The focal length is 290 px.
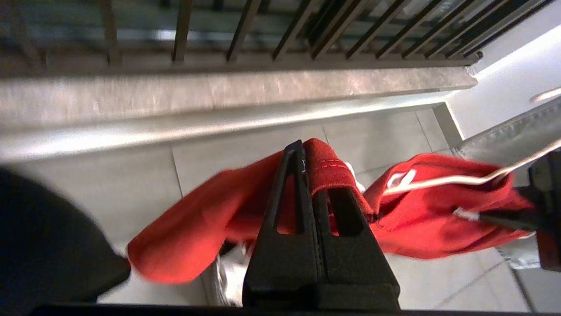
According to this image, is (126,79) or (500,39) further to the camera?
(500,39)

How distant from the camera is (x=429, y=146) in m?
1.569

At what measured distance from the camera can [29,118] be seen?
1.872 ft

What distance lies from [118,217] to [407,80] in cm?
113.5

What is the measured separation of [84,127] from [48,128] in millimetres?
62

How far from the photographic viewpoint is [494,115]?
1430mm

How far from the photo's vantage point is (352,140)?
4.301ft

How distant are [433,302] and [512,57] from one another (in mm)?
1167

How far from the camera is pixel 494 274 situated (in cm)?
149.2

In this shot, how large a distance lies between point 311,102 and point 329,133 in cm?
37.4

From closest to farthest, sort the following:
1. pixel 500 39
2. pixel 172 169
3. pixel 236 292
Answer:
pixel 236 292
pixel 172 169
pixel 500 39

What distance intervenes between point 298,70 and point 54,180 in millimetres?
750

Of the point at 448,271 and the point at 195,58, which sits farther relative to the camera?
the point at 448,271

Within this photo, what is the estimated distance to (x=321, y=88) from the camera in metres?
0.929

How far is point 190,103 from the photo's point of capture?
730 mm

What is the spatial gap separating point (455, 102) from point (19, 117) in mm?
1822

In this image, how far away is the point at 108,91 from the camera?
0.644 metres

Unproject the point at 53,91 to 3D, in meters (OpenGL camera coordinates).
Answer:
(-0.475, 0.147, -0.594)

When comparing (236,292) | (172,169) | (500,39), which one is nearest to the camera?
(236,292)

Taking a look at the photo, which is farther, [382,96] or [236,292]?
[382,96]

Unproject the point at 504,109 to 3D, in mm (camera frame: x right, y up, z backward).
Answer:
(1101, 255, -1384)

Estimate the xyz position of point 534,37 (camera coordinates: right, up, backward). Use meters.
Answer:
(1.071, 0.523, -1.190)

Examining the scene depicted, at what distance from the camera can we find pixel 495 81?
1.376m
